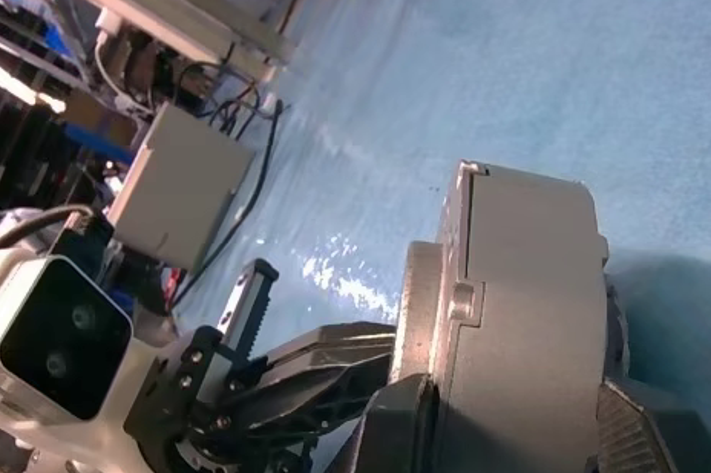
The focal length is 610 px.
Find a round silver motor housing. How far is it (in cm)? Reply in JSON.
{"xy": [503, 309], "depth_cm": 9.6}
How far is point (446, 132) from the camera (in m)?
0.312
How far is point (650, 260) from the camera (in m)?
0.167
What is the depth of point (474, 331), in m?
0.095
